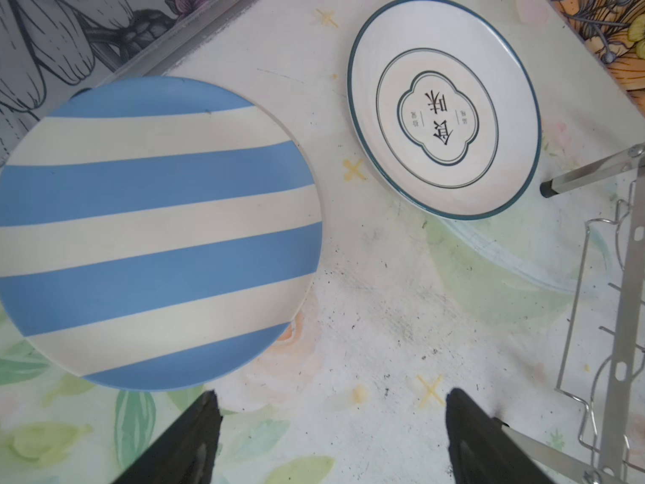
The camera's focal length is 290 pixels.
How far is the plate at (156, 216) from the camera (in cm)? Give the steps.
True size ≈ 20.0 cm
Edge pixels: (154, 77), (154, 390)
Size in pixels = 390 - 77 = 313 px
Depth = focal length · true size / size in pixels = 290 · 20.0 / 313 = 18.5 cm
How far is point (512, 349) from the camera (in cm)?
26.5
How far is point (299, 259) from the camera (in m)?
0.22
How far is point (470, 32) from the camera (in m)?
0.28
